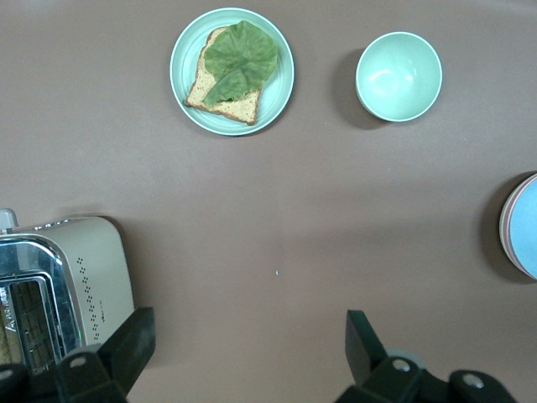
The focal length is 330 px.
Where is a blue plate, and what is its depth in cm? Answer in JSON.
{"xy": [189, 45], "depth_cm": 52.3}
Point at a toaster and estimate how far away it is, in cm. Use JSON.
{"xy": [65, 293], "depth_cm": 39.5}
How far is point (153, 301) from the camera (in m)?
0.574
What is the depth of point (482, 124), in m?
0.560
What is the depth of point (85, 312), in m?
0.414
